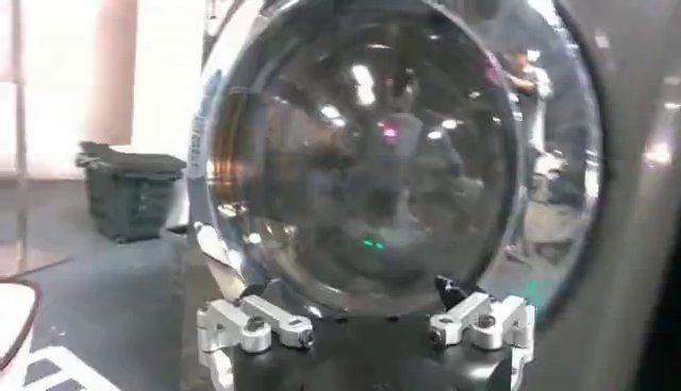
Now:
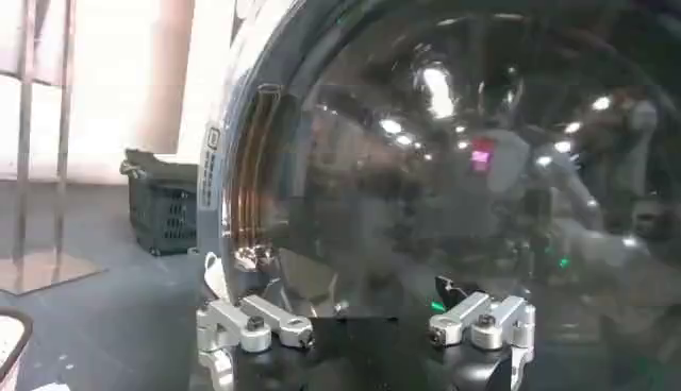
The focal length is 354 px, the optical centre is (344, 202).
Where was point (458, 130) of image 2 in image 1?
[375, 114]
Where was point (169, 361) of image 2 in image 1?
[150, 327]
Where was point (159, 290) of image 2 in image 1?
[130, 272]
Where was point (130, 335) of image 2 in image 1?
[110, 309]
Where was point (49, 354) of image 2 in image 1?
[36, 328]
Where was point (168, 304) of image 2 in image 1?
[141, 283]
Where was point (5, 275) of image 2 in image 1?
out of view
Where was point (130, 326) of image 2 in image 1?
[108, 303]
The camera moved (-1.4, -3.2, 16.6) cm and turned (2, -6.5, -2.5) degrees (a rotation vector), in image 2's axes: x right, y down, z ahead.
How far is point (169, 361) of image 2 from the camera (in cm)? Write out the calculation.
Same point in image 1: (150, 327)
Lens distortion: small
With the camera's turn undone = (150, 327) rotated by (-2, 6.5, 2.5) degrees = (192, 326)
Disparity in y = 326 - 361 = -35 px
Pixels from centre = 326 - 202 = 124 px
Depth = (focal length · move down - pixels from centre · move ahead) / disparity = (354 · (-3.2) - 124 · 16.6) / (-35) = (-1132.8 - 2058.4) / (-35) = -3191.2 / (-35) = 91.2 cm
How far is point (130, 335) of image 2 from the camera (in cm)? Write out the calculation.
Same point in image 1: (110, 309)
Lens distortion: small
With the camera's turn undone = (110, 309) rotated by (-2, 6.5, 2.5) degrees = (158, 306)
Disparity in y = 306 - 335 = -29 px
Pixels from centre = 306 - 202 = 104 px
Depth = (focal length · move down - pixels from centre · move ahead) / disparity = (354 · (-3.2) - 104 · 16.6) / (-29) = (-1132.8 - 1726.4) / (-29) = -2859.2 / (-29) = 98.6 cm
